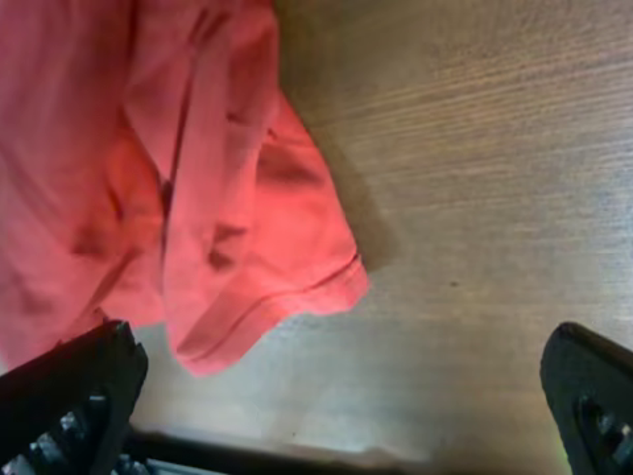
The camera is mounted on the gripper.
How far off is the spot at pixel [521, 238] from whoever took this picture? 7 inches
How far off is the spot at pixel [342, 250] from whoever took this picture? 8 inches
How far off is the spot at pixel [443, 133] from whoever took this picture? 7 inches
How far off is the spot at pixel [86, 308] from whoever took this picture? 8 inches
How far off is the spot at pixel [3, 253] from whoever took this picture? 7 inches
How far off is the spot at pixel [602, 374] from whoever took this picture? 3 inches
